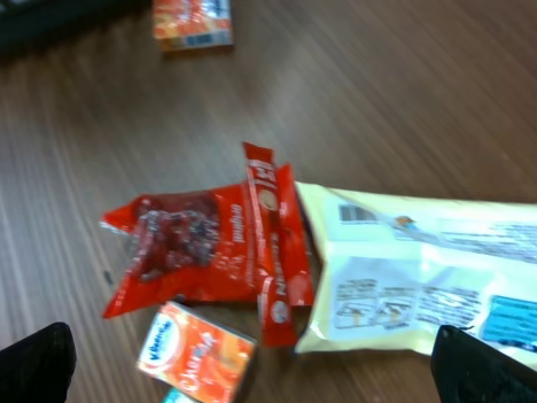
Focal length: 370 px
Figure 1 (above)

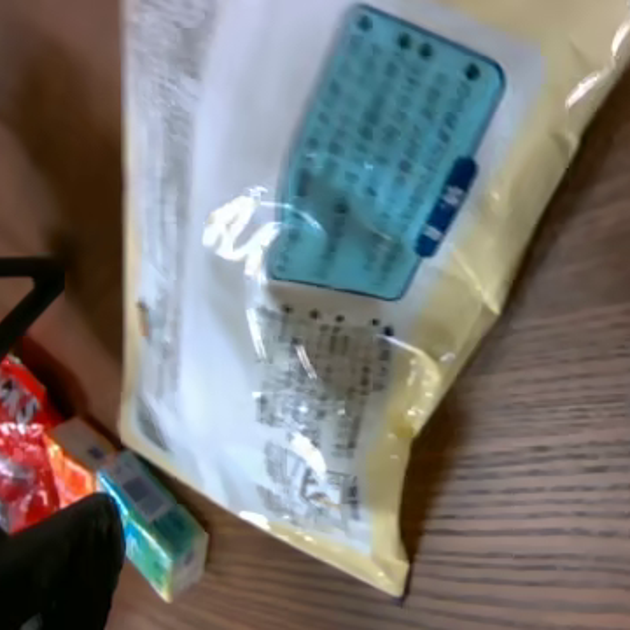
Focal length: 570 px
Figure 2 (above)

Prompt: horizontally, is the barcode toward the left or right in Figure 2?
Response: left

